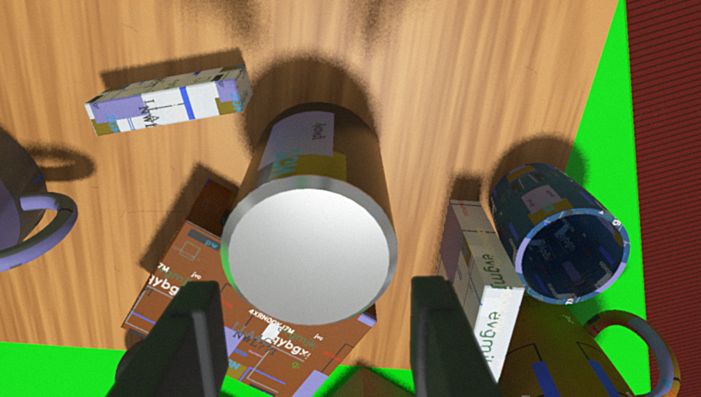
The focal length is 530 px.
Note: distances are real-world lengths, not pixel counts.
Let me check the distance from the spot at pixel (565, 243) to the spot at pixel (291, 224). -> About 7.4 inches
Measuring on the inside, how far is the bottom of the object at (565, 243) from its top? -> About 2.5 inches
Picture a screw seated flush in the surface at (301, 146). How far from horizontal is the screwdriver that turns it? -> About 0 deg
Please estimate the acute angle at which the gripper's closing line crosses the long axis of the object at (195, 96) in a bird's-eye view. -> About 8 deg
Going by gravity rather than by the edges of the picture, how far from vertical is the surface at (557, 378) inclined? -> About 1 deg
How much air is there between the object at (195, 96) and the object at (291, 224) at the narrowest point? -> About 0.7 inches
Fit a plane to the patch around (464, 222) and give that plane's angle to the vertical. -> About 0 deg
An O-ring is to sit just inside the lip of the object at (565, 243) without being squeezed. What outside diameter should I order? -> About 2.0 inches
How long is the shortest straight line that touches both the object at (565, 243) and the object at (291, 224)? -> About 2.7 inches
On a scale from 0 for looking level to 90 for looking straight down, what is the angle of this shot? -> About 63 deg
